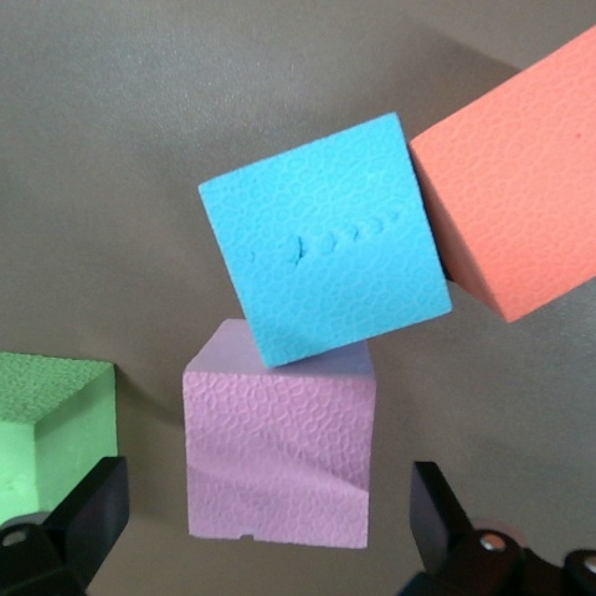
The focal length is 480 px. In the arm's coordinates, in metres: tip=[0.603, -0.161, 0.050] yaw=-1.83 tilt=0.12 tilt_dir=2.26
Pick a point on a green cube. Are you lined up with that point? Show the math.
Green cube: pixel (5, 435)
Going straight down, the gripper lands at: (270, 485)
Gap right in the image ≈ -0.091 m
Gap up in the image ≈ 0.017 m
Image right, in the arm's axes = (cos(yaw), sin(yaw)) = (cos(-1.83), sin(-1.83)) = (-0.256, -0.967)
Image up, in the arm's axes = (-sin(yaw), cos(yaw)) = (0.967, -0.256)
Move = gap right × image right + gap up × image up = -0.091 × (-0.256, -0.967) + 0.017 × (0.967, -0.256) = (0.040, 0.084) m
Goal = tip + move = (0.603, -0.161) + (0.040, 0.084) = (0.643, -0.077) m
Length of the move = √(0.040² + 0.084²) = 0.093 m
Lined up (within 0.02 m)? 0.093 ≥ 0.02, so no
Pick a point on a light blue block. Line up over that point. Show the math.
Light blue block: pixel (328, 242)
Going straight down, the gripper lands at: (270, 485)
Gap right in the image ≈ 0.020 m
Gap up in the image ≈ 0.082 m
Image right, in the arm's axes = (cos(yaw), sin(yaw)) = (cos(-1.83), sin(-1.83)) = (-0.256, -0.967)
Image up, in the arm's axes = (-sin(yaw), cos(yaw)) = (0.967, -0.256)
Move = gap right × image right + gap up × image up = 0.020 × (-0.256, -0.967) + 0.082 × (0.967, -0.256) = (0.074, -0.040) m
Goal = tip + move = (0.603, -0.161) + (0.074, -0.040) = (0.677, -0.201) m
Length of the move = √(0.074² + (-0.040)²) = 0.084 m
Already lined up (within 0.02 m)? 0.084 ≥ 0.02, so no
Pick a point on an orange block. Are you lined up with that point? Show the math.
Orange block: pixel (558, 186)
Going straight down, the gripper lands at: (270, 485)
Gap right in the image ≈ 0.083 m
Gap up in the image ≈ 0.097 m
Image right, in the arm's axes = (cos(yaw), sin(yaw)) = (cos(-1.83), sin(-1.83)) = (-0.256, -0.967)
Image up, in the arm's axes = (-sin(yaw), cos(yaw)) = (0.967, -0.256)
Move = gap right × image right + gap up × image up = 0.083 × (-0.256, -0.967) + 0.097 × (0.967, -0.256) = (0.073, -0.105) m
Goal = tip + move = (0.603, -0.161) + (0.073, -0.105) = (0.676, -0.266) m
Length of the move = √(0.073² + (-0.105)²) = 0.128 m
Lined up (within 0.02 m)? 0.128 ≥ 0.02, so no
